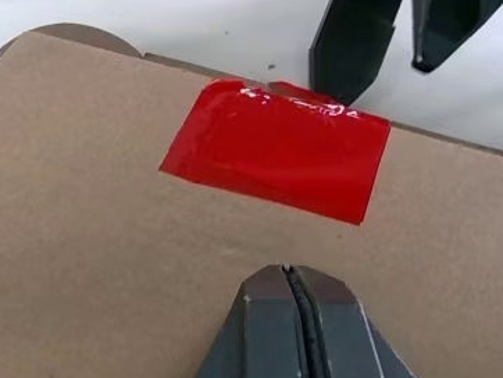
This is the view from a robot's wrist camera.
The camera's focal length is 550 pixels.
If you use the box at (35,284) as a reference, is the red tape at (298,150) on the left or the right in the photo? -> Right.
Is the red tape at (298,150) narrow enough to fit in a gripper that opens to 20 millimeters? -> No.
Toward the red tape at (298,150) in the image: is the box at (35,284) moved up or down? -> Up.
